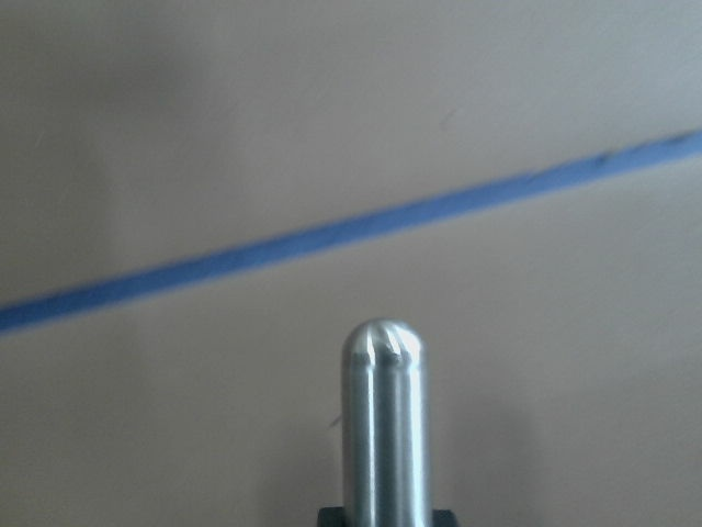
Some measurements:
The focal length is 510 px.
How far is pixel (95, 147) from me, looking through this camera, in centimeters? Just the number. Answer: 19.9
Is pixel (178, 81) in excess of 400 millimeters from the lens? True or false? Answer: false
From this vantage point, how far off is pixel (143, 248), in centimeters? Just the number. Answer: 19.6
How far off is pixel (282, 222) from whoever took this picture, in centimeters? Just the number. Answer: 20.0
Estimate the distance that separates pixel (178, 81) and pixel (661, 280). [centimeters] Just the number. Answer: 21.0
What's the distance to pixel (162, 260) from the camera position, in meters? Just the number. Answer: 0.196
